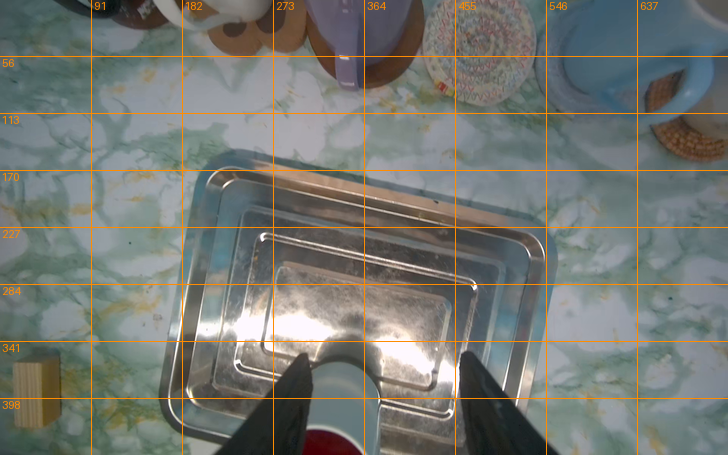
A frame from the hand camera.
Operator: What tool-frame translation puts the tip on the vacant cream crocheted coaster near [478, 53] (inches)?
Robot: 3.7 in to the right, 4.5 in up and 8.9 in forward
